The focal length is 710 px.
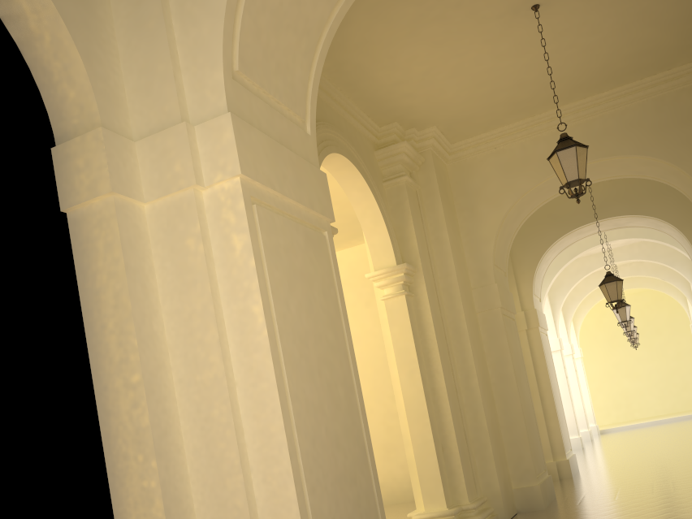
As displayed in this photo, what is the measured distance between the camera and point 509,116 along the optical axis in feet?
40.8

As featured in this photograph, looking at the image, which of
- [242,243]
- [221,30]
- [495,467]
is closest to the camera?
[242,243]

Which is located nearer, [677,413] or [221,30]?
[221,30]

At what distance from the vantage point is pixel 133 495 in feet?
14.1

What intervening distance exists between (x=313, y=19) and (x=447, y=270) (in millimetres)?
6569

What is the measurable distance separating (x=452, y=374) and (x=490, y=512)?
7.46 ft

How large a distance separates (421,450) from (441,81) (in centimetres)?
542

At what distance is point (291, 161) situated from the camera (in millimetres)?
5594

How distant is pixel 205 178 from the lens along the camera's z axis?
4877 mm

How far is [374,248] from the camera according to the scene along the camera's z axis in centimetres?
1115

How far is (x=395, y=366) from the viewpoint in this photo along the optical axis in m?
11.2

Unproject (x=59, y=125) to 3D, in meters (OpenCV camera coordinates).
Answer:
(-1.89, -0.86, 4.95)

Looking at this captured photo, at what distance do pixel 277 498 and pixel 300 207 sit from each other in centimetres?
227

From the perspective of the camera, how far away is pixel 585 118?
12.4 metres

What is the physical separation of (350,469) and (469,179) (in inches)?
346

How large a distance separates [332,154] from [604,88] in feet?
16.7

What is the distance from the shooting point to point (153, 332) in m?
4.63

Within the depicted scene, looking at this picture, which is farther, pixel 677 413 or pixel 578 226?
pixel 677 413

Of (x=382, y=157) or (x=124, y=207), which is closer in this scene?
(x=124, y=207)

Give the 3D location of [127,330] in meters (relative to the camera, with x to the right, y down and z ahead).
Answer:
(-1.38, 0.45, 4.50)

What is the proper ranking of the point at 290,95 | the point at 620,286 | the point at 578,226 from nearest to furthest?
the point at 290,95
the point at 620,286
the point at 578,226

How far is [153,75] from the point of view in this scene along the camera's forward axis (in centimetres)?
509

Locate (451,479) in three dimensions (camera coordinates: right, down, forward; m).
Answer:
(1.62, 3.36, 10.55)
